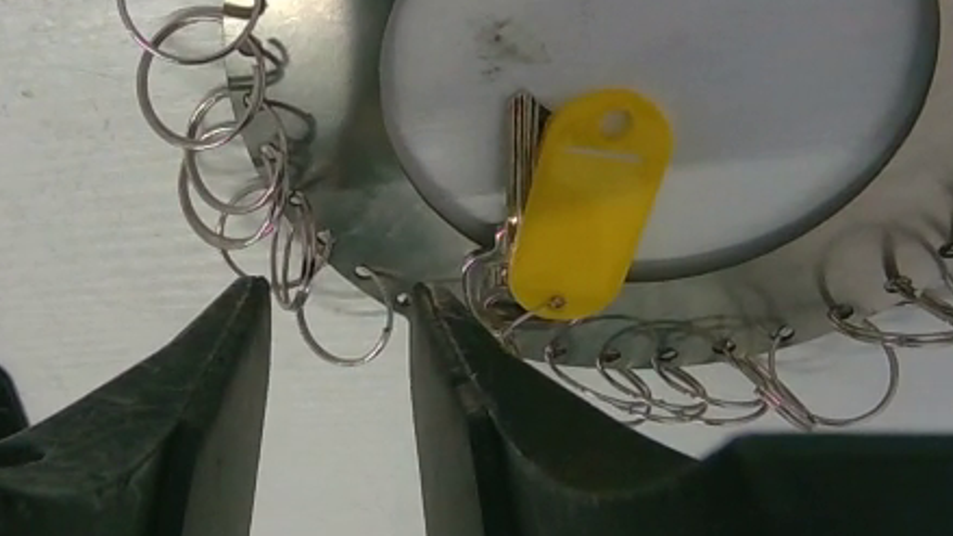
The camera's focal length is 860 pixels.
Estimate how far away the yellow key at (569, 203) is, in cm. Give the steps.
Real span ≈ 2.5 cm
Endpoints: (510, 198), (650, 211)
Span in pixels = √((650 − 510)² + (211 − 198)²) = 141 px
Depth = focal length × real span / span in pixels = 860 × 2.5 / 141 = 15.2 cm
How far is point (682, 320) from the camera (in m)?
0.175
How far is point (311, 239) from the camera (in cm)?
17.3
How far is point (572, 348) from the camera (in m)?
0.182
